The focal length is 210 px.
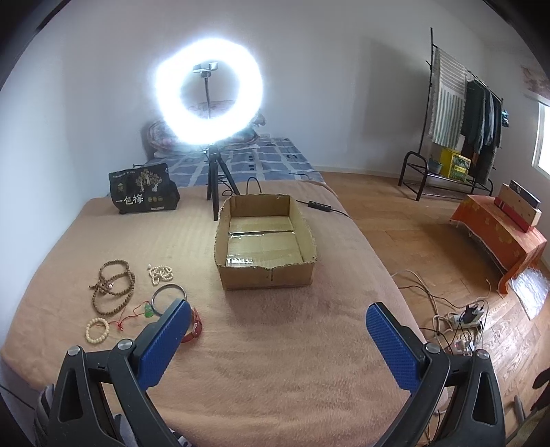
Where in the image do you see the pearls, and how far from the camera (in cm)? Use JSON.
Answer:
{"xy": [160, 273], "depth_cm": 37.7}

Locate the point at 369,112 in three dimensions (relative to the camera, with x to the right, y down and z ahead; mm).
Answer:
(846, -1158, 1544)

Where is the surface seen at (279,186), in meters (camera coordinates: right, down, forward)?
(0.009, -0.183, 0.728)

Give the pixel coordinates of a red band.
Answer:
(194,328)

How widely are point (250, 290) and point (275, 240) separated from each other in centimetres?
14.4

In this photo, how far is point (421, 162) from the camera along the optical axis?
161.8 cm

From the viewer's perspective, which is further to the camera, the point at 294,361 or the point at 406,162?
the point at 406,162

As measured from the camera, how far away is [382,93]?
1.420 metres

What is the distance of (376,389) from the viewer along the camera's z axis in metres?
0.218

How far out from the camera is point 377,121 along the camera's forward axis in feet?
5.238

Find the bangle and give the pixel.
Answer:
(169, 298)

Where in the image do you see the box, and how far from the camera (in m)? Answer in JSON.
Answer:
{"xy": [265, 275], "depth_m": 0.334}

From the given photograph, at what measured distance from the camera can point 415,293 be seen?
2.475ft

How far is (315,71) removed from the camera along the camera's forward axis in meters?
1.313

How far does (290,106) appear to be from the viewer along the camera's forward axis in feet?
4.921

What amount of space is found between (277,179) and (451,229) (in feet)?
4.518

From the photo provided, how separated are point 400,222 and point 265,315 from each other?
1242mm

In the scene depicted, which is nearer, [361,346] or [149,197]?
[361,346]

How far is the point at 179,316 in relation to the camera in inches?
3.65

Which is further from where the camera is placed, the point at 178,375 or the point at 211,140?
the point at 211,140

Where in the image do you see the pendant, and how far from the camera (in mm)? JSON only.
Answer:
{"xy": [148, 311], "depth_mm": 305}

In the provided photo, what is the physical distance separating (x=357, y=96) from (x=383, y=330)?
1.999 m

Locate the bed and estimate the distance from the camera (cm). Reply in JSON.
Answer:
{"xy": [275, 361], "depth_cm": 26.2}
